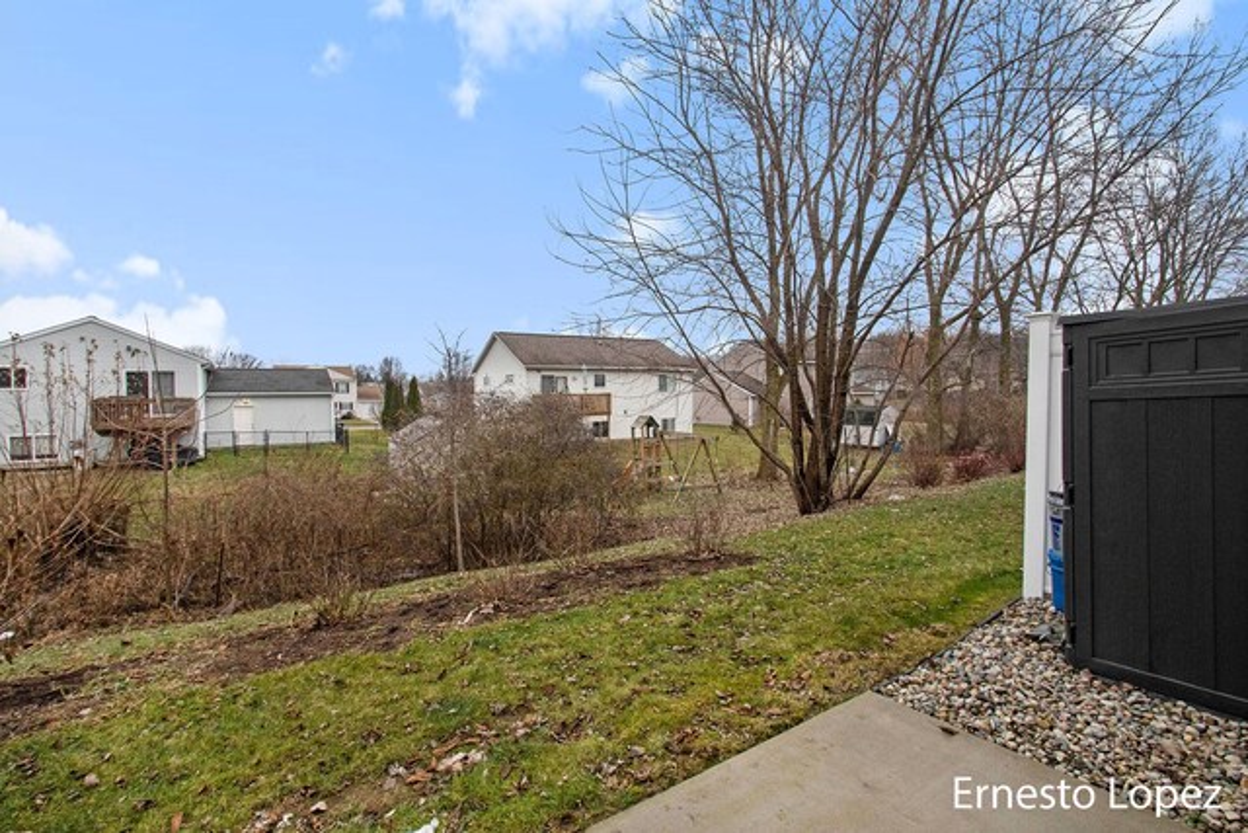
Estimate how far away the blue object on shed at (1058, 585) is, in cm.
383.9
